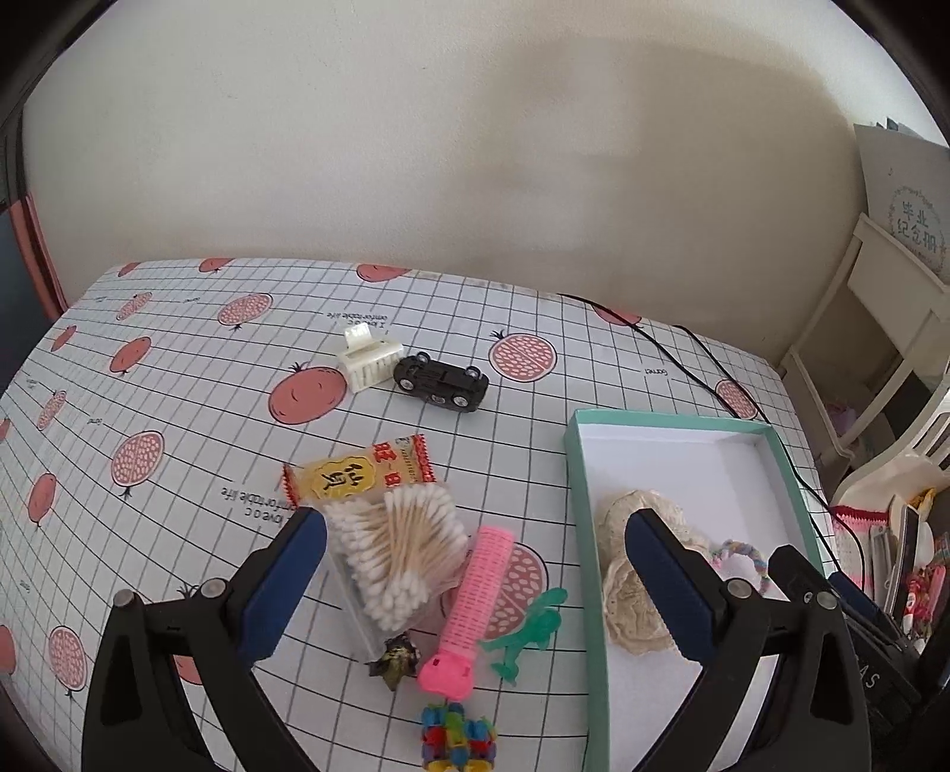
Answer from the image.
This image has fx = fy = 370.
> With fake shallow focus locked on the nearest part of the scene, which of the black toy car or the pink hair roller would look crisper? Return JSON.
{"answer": "the pink hair roller"}
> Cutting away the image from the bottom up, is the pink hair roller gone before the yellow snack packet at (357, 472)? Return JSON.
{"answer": "yes"}
